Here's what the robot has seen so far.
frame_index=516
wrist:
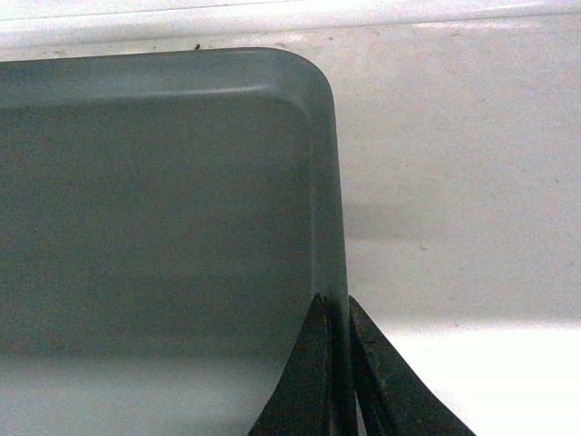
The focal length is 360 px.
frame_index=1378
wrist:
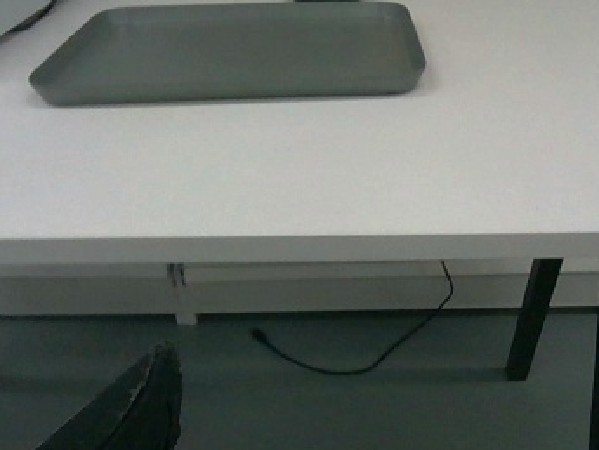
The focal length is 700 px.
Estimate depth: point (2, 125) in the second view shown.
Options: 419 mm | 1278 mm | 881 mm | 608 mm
608 mm
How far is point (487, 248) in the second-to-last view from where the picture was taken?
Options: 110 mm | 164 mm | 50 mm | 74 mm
164 mm
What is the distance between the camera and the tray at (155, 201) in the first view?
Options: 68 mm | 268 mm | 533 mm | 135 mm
135 mm
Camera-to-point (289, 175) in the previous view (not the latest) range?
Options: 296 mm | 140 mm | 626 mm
140 mm
